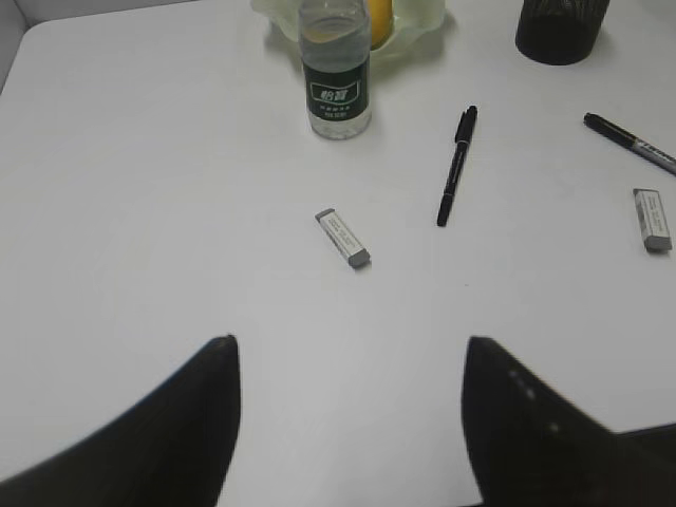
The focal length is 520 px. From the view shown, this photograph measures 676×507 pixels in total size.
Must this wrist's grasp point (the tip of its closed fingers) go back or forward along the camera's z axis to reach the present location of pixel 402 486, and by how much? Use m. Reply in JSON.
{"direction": "forward", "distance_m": 0.188}

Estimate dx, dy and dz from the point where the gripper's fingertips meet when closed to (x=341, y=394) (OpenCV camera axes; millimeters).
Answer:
(0, 74, 222)

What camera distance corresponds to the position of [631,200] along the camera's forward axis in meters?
0.42

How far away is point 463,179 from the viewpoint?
1.473 ft

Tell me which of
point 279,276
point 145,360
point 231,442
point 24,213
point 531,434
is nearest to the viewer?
point 531,434

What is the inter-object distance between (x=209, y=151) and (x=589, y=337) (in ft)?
1.16

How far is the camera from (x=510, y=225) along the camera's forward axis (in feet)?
1.37

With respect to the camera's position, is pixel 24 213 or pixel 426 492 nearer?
pixel 426 492

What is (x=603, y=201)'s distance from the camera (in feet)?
1.40

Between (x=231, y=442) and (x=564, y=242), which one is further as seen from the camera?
(x=564, y=242)

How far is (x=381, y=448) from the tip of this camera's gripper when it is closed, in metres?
0.23

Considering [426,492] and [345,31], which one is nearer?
[426,492]

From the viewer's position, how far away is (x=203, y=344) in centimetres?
37.0

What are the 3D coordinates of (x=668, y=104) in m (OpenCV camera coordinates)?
(0.307, -0.121, 0.489)

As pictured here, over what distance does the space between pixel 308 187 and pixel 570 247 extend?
0.22m

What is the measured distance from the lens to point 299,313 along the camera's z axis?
0.38 meters

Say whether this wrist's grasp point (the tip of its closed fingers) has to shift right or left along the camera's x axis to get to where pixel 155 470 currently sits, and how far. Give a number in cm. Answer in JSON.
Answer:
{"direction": "left", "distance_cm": 2.7}

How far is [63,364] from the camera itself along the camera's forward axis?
1.204ft

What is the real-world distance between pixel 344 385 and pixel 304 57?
0.26 meters

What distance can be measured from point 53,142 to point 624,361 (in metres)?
0.52

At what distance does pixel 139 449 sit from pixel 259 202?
37.9 cm

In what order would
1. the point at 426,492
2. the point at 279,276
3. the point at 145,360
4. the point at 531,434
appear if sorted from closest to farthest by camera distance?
the point at 531,434 < the point at 426,492 < the point at 145,360 < the point at 279,276

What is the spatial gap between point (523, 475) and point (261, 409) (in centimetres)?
27.8

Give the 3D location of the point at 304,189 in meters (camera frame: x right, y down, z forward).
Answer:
(-0.029, -0.039, 0.452)

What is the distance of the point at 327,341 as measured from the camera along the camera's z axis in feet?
1.20

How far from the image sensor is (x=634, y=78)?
20.18 inches

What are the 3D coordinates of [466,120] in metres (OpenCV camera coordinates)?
(0.117, -0.104, 0.477)
